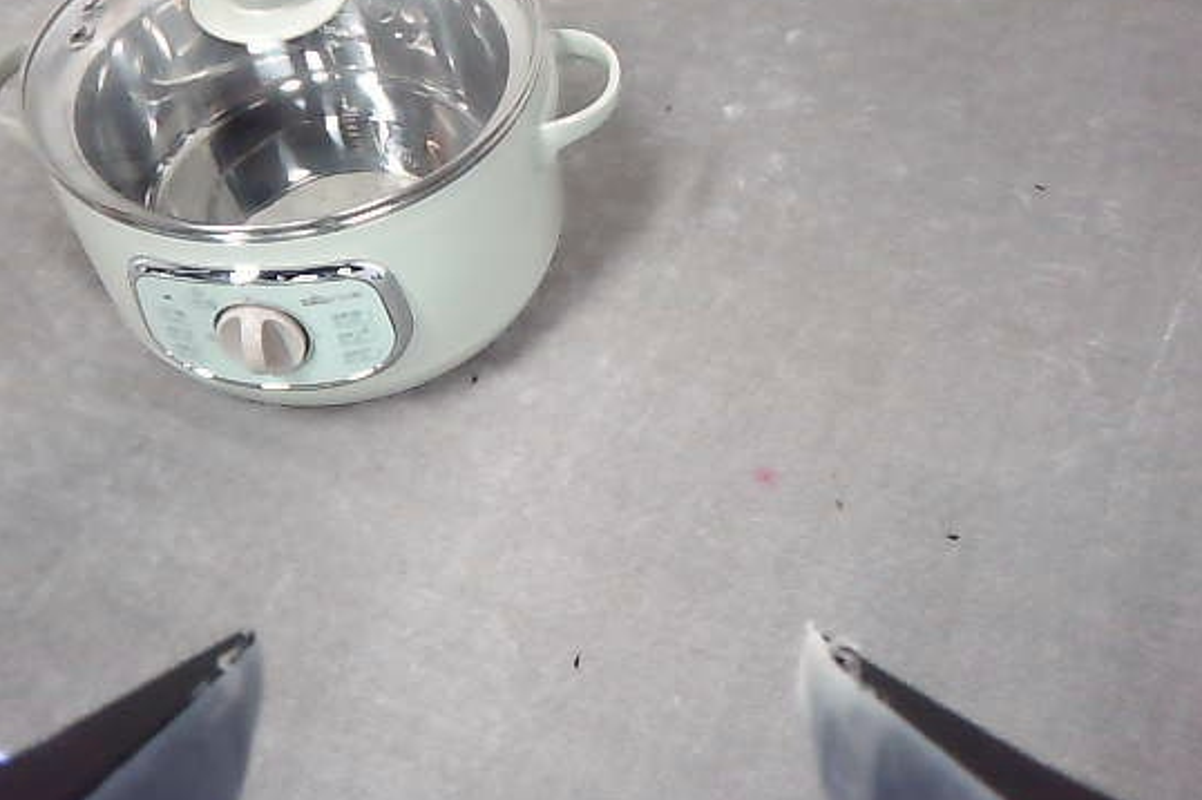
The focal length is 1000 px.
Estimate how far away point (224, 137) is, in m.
0.553
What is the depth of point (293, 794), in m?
0.423
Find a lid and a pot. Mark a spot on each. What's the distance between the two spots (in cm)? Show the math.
Lid: at (369, 59), depth ≈ 54.6 cm
Pot: at (296, 132), depth ≈ 56.9 cm
Difference across the image ≈ 5.6 cm
Depth difference = 56.9 − 54.6 = 2.3 cm
Distance = √(difference across the image² + depth difference²) = √(5.6² + 2.3²) = 6.1 cm
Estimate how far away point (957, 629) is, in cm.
44.6
